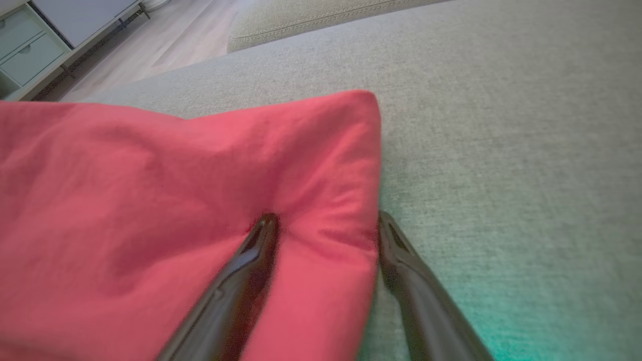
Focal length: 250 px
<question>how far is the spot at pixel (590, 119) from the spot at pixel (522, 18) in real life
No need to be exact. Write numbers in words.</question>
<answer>nine centimetres</answer>
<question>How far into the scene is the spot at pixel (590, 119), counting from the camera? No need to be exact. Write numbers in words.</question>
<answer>nine centimetres</answer>
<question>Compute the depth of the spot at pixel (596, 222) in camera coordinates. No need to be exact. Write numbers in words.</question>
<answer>seven centimetres</answer>
